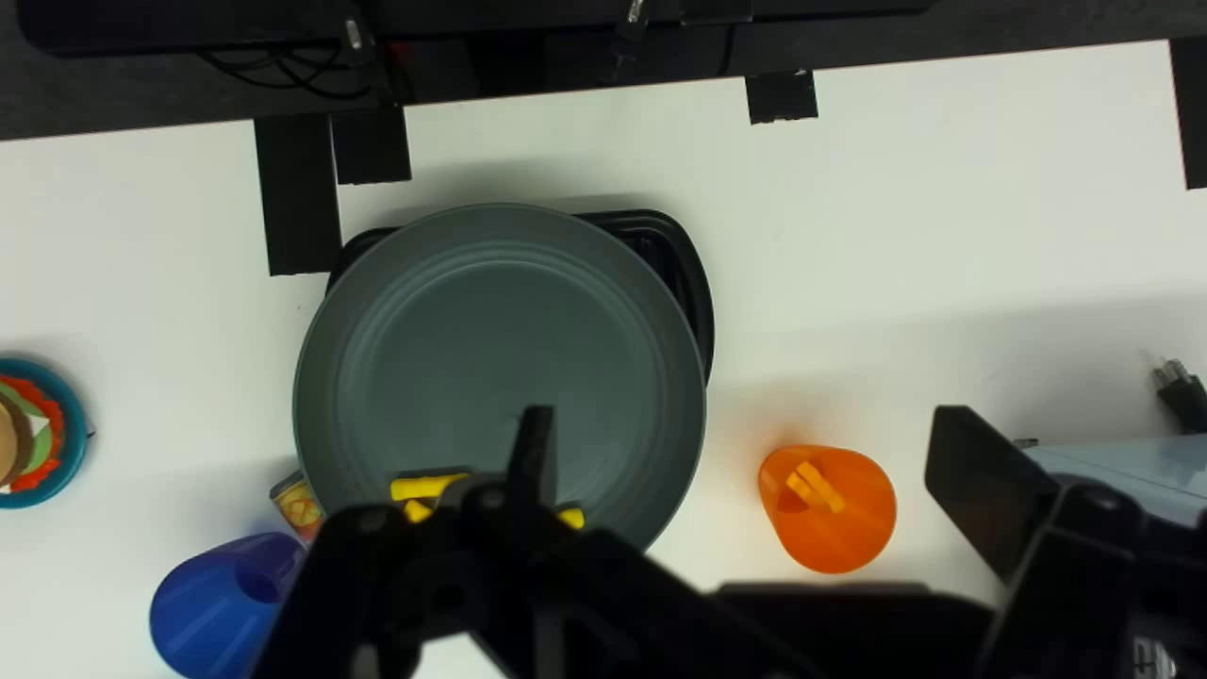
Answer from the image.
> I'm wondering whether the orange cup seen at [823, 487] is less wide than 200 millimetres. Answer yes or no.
Yes
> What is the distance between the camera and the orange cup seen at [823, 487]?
41.9 centimetres
